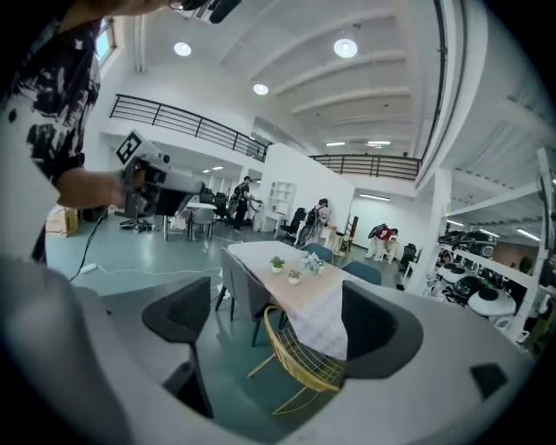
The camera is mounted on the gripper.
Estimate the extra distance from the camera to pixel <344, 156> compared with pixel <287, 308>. approximately 4.27 m
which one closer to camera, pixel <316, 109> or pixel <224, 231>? pixel <224, 231>
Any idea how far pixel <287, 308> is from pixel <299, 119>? approximately 8.06 m
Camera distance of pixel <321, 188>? approximately 3.82 m
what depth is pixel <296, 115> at approximately 5.73 m
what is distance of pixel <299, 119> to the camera approximately 6.03 m
